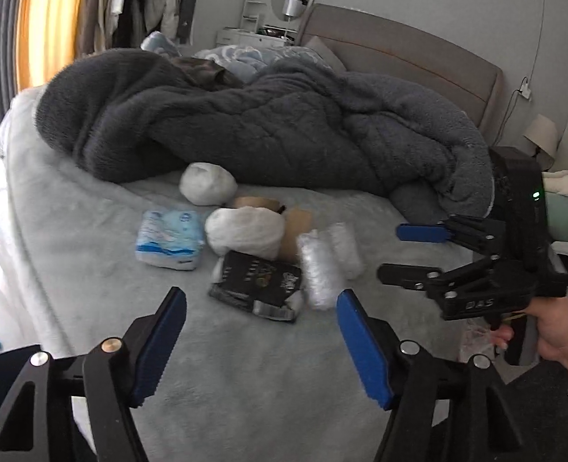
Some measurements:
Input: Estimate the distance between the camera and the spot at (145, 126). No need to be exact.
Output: about 0.28m
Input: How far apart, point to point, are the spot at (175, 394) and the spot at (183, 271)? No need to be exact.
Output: about 0.11m
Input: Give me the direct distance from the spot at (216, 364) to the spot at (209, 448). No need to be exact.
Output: about 0.06m
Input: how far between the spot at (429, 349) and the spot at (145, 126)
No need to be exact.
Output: about 0.40m
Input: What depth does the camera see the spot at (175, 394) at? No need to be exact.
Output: about 0.15m
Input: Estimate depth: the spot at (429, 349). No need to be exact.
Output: about 0.22m
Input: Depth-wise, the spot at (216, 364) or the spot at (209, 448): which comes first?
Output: the spot at (209, 448)
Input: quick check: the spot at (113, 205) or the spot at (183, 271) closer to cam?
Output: the spot at (183, 271)
